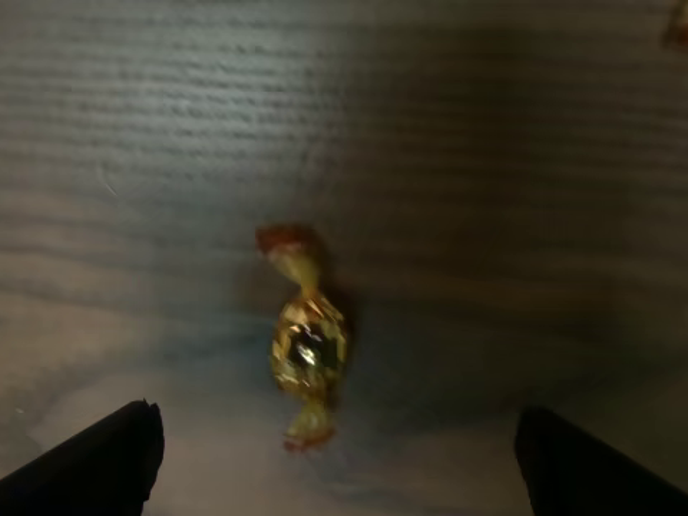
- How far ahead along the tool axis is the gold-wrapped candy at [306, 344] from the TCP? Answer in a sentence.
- In the gripper's forward direction, the gap from the tips to the gold-wrapped candy at [306, 344] measures 0.018 m.
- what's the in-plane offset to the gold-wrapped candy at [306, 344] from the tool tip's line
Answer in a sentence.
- Depth aside, aligning with the gold-wrapped candy at [306, 344] needs a move of 0.010 m to the left and 0.003 m up.
